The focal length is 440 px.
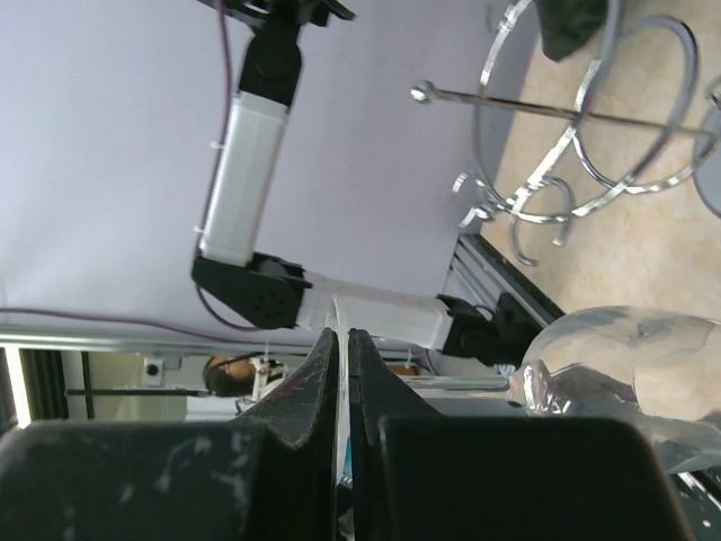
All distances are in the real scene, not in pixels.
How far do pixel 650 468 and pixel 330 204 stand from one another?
801 millimetres

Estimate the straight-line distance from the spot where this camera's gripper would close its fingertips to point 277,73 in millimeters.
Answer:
360

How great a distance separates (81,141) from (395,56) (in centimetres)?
52.4

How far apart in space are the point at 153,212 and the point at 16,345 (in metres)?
0.370

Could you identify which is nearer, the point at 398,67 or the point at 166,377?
the point at 398,67

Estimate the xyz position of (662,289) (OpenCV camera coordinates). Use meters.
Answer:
(0.302, 0.015, 0.437)

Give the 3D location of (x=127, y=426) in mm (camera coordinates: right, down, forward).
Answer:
(-18, 12, 34)

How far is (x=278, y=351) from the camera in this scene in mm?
900

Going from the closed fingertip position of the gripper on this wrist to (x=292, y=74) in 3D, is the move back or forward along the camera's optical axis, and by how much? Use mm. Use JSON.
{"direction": "forward", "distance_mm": 282}

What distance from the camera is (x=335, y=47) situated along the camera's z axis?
0.699 metres

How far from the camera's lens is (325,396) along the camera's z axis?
8.7 centimetres

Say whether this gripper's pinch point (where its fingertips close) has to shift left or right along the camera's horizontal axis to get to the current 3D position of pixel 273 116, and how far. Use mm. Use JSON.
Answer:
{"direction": "left", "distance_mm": 83}

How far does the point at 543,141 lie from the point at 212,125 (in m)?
0.518

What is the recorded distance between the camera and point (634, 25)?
0.492m

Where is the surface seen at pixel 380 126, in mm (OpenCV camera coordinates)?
(34, -256, 766)

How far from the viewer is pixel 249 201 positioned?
47.1cm

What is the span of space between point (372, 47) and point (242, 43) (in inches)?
7.98

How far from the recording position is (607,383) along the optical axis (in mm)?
158

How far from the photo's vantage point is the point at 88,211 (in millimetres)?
749

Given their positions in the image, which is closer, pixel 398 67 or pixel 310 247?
pixel 398 67

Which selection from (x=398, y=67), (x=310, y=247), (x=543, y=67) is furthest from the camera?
(x=310, y=247)

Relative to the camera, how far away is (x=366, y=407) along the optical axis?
0.081 metres

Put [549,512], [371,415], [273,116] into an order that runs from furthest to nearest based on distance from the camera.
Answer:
1. [273,116]
2. [371,415]
3. [549,512]

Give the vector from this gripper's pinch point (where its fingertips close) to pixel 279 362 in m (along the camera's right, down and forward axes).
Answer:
(-0.158, 0.157, 0.741)

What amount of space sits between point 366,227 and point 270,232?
7.12 inches

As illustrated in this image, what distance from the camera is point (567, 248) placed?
57.9 cm

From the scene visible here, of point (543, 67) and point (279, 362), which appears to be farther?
point (279, 362)
